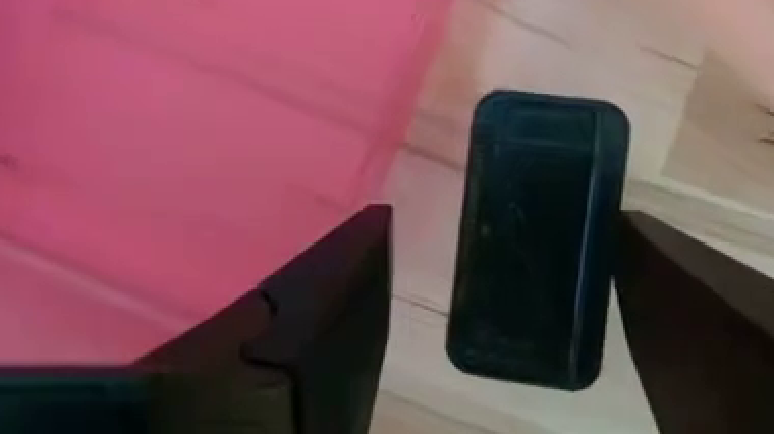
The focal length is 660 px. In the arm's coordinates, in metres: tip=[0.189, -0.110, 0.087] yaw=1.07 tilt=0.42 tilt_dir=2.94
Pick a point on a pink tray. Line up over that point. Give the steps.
Pink tray: at (184, 1)
Where the gripper would land: (513, 224)
Gap right in the picture: about -0.116 m
Gap up in the picture: about 0.066 m
Picture right, in the arm's axes = (cos(yaw), sin(yaw)) = (cos(1.07), sin(1.07)) = (0.480, 0.877)
Picture up, in the arm's axes = (-sin(yaw), cos(yaw)) = (-0.877, 0.480)
Move = gap right * picture right + gap up * picture up = -0.116 * (0.480, 0.877) + 0.066 * (-0.877, 0.480) = (-0.114, -0.070) m
Target = tip + move = (0.189, -0.110) + (-0.114, -0.070) = (0.075, -0.180) m
Distance to move = sqrt((-0.114)^2 + (-0.070)^2) = 0.134 m
Lined up already (within 0.02 m)? 0.134 >= 0.02, so no
